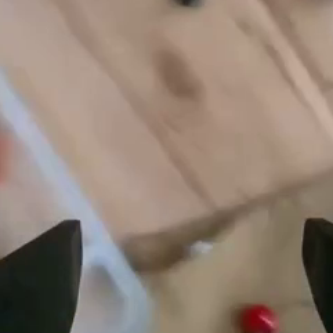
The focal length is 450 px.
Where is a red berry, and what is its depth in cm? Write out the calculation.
Location: (257, 321)
Endpoints: (236, 324), (278, 324)
Size in the image = 278 - 236 = 42 px
Physical size ≈ 2.4 cm
Distance = focal length · physical size / size in the image = 450 · 2.4 / 42 = 25.7 cm
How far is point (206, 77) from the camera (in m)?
0.263
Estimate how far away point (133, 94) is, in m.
0.262
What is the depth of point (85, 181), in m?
0.267
